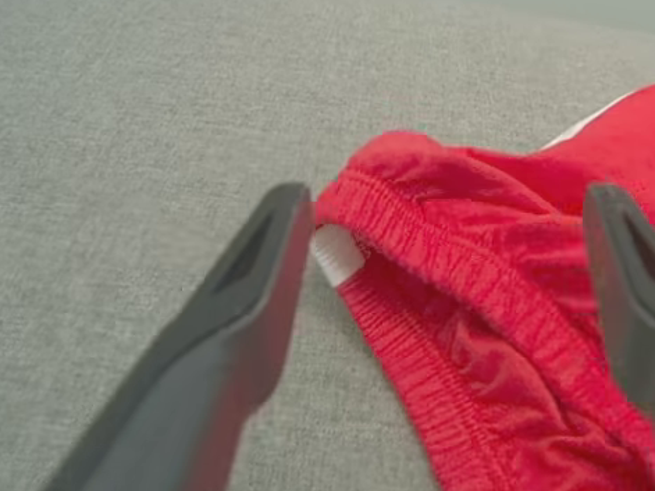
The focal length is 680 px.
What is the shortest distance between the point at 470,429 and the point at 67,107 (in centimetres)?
19.1

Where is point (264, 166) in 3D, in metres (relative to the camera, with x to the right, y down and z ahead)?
(-0.022, -0.029, 0.251)

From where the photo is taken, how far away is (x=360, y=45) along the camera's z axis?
1.032 ft

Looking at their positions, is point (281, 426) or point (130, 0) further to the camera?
point (130, 0)

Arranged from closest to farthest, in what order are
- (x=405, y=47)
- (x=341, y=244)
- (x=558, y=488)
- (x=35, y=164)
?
(x=558, y=488)
(x=341, y=244)
(x=35, y=164)
(x=405, y=47)

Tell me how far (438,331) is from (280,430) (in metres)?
0.050

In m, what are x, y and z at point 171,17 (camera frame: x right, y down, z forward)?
(-0.072, -0.106, 0.322)

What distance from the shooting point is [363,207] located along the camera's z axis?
0.185m

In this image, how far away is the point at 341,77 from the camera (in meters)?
0.294

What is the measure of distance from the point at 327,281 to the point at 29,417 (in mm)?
86

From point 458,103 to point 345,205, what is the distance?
0.410ft

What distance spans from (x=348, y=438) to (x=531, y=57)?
0.718 ft

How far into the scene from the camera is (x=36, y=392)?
7.53 inches

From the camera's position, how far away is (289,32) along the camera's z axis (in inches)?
12.47

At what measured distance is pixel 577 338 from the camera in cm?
18.3

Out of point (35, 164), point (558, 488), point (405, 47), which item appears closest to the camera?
point (558, 488)

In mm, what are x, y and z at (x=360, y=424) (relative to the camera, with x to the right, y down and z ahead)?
(10, 48, 187)

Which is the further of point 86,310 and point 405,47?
point 405,47

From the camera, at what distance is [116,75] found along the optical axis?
28.6cm

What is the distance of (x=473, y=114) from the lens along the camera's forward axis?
0.282m

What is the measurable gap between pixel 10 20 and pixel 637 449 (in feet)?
0.993

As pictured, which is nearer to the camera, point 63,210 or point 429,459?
point 429,459

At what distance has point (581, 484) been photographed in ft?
0.546
